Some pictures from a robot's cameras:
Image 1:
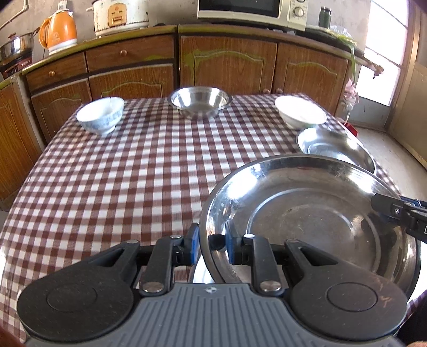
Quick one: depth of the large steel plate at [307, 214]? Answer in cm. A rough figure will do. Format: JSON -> {"estimate_cm": 18}
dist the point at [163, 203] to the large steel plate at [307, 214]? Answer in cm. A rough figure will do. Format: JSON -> {"estimate_cm": 21}
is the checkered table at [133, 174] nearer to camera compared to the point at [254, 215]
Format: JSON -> {"estimate": false}
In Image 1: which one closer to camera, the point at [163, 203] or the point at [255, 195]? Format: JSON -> {"estimate": "point at [255, 195]"}
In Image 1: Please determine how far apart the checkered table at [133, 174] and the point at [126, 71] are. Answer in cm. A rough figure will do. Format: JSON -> {"estimate_cm": 55}
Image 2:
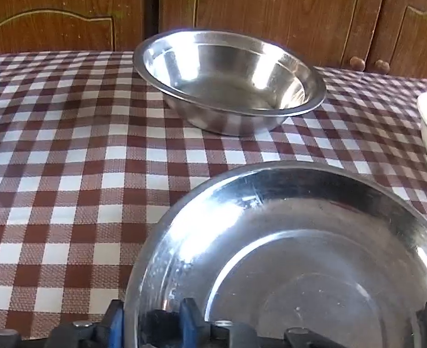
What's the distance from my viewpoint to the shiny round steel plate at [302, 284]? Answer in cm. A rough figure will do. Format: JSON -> {"estimate_cm": 18}
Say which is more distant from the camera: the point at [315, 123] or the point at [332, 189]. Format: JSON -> {"estimate": "point at [315, 123]"}
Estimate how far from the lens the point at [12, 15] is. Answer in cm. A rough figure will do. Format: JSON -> {"estimate_cm": 47}
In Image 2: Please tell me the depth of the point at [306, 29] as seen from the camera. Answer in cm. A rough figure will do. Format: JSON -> {"estimate_cm": 53}
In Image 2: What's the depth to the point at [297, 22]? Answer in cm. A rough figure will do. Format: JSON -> {"estimate_cm": 53}
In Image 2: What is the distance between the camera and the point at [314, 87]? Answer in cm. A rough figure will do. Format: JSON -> {"estimate_cm": 29}
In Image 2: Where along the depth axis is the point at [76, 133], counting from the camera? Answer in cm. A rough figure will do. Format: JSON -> {"estimate_cm": 26}
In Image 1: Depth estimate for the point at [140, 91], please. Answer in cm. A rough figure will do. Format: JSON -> {"estimate_cm": 71}
